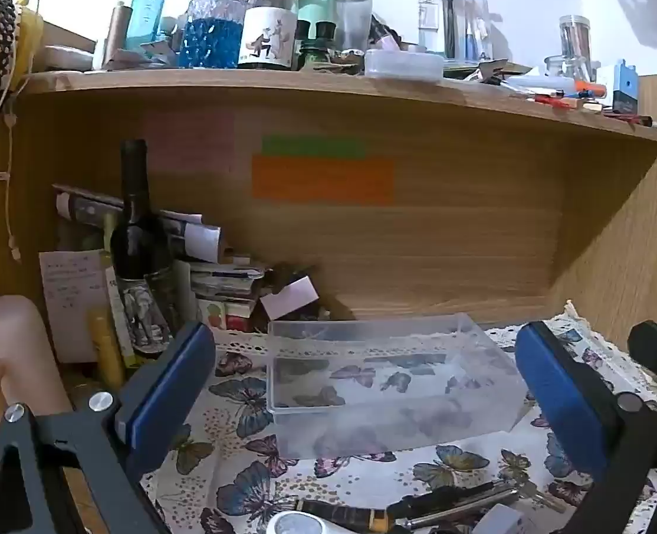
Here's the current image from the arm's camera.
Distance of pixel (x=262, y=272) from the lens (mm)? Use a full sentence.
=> Relative to the camera, pixel (x=262, y=272) sits at a depth of 440 millimeters.
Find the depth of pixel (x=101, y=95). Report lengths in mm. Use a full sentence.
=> The z-distance from the camera to pixel (x=101, y=95) is 294 millimeters.
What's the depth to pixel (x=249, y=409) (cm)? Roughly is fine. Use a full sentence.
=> Looking through the camera, pixel (x=249, y=409) is about 37 centimeters away.
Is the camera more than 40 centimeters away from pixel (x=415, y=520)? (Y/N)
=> N.
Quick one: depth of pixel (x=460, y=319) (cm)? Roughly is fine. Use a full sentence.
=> Pixel (x=460, y=319) is at a depth of 46 centimeters.
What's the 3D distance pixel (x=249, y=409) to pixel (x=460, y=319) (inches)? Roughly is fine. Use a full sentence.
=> The actual distance between pixel (x=249, y=409) and pixel (x=460, y=319) is close to 11 inches.
